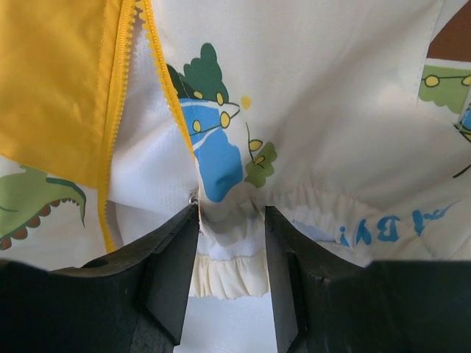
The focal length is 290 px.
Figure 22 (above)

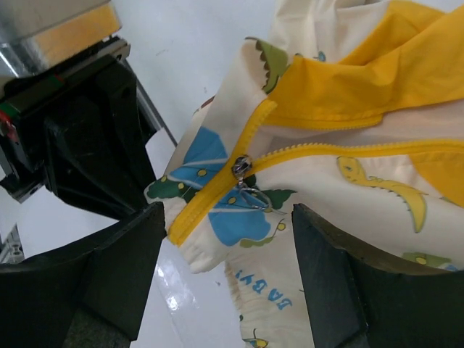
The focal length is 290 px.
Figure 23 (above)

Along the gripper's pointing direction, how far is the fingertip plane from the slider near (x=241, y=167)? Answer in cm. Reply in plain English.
Still 3.0 centimeters.
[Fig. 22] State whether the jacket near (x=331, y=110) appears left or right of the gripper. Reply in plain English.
Right.
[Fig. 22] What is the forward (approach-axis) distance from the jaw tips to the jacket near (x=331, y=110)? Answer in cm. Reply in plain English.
Close to 3.0 centimeters.
